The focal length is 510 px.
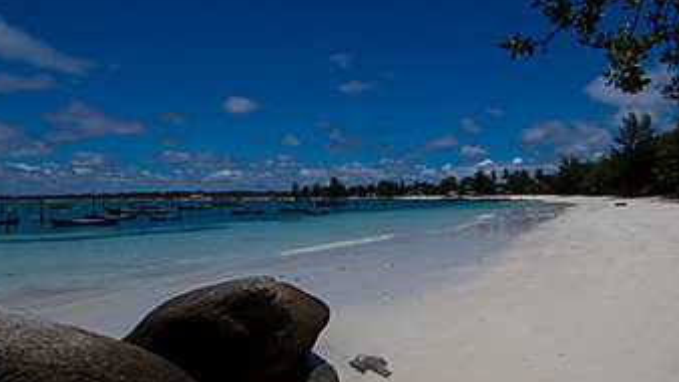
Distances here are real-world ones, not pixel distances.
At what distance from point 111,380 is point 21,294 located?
11.3 m

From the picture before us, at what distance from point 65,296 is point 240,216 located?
230 feet

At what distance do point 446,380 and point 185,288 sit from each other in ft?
29.2

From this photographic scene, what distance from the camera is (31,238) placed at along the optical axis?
1524 inches

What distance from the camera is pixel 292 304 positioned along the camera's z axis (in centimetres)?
480

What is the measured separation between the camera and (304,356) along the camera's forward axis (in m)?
5.00

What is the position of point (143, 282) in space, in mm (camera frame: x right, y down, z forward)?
(-5152, 2557, 14176)

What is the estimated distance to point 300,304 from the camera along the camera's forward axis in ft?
16.1

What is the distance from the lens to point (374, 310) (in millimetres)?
8653

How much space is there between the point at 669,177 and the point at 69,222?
67527mm

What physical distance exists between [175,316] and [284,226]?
41882 millimetres

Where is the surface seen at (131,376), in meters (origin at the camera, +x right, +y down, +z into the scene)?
(-1.43, 1.32, 3.64)

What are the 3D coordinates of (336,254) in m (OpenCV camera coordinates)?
(-0.02, 2.60, 20.04)

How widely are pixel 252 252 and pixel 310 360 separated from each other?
700 inches

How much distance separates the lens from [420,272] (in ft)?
42.4

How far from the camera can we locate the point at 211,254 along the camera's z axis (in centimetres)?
2225

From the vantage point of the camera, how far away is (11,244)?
107 ft

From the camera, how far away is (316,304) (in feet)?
16.9
